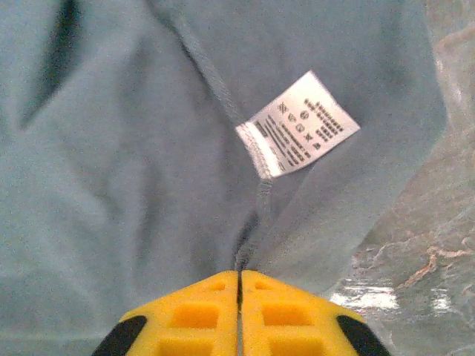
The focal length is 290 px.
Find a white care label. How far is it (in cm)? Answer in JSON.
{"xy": [297, 122], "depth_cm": 12.9}
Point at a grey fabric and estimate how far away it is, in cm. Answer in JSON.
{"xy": [111, 185], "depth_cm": 14.8}
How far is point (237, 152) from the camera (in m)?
0.141
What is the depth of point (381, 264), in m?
0.133
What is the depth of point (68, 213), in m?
0.153
